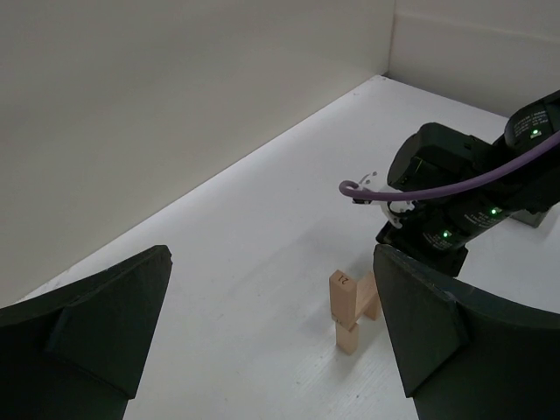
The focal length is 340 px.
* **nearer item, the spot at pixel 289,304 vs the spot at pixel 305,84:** the spot at pixel 289,304
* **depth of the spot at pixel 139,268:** 12cm
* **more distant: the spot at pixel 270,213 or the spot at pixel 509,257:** the spot at pixel 270,213
